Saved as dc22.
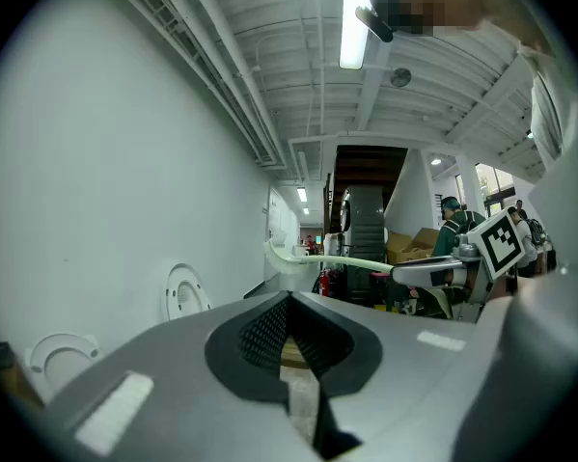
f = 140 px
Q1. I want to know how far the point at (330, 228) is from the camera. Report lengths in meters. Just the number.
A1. 3.45

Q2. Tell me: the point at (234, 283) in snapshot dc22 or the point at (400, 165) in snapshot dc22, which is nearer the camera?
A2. point at (234, 283) in snapshot dc22

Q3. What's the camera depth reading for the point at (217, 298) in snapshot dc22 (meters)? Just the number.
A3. 1.34

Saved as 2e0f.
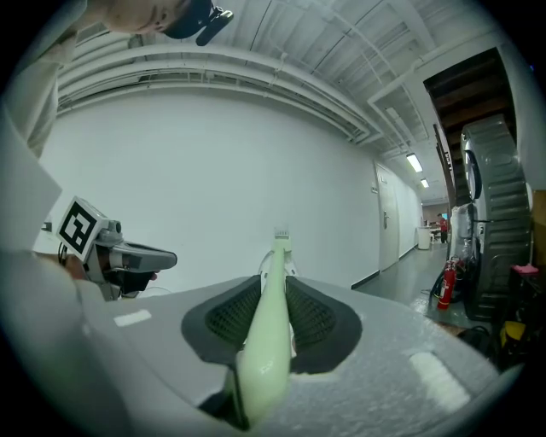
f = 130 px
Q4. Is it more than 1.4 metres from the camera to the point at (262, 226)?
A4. No

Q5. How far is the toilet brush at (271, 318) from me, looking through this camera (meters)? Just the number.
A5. 0.08

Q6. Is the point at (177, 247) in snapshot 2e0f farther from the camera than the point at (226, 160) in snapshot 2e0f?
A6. No

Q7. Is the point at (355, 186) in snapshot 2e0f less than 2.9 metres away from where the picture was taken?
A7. Yes

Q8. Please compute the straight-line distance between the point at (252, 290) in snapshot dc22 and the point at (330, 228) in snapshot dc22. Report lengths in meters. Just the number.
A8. 2.27

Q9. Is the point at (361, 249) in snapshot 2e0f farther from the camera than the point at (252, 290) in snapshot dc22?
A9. No

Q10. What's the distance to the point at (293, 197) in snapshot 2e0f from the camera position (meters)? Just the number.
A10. 1.13

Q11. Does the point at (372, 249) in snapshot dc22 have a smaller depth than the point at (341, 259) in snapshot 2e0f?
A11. No

